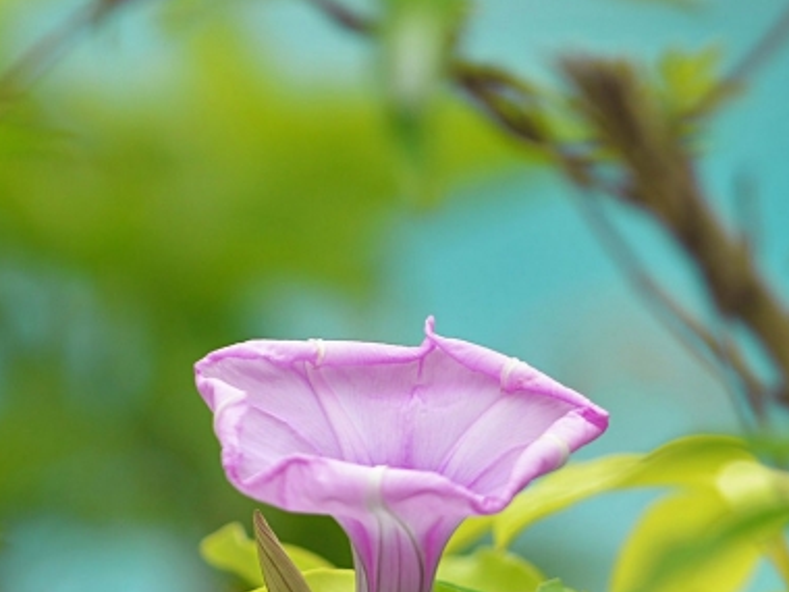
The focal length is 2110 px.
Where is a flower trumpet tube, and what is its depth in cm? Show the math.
Location: (391, 460)
Opposite edges: (196, 381), (503, 505)
Size in the image = √((503 − 196)² + (505 − 381)²) = 331 px
Physical size ≈ 5.4 cm
Distance = focal length × physical size ÷ size in the image = 2110 × 5.4 ÷ 331 = 34.4 cm
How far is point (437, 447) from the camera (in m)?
0.358
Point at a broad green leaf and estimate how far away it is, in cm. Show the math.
Location: (607, 480)
Opposite edges: (453, 536), (742, 443)
Size in the image = √((742 − 453)² + (536 − 443)²) = 304 px
Physical size ≈ 5.7 cm
Distance = focal length × physical size ÷ size in the image = 2110 × 5.7 ÷ 304 = 39.6 cm
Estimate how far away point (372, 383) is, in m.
0.354
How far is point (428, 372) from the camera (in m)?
0.354
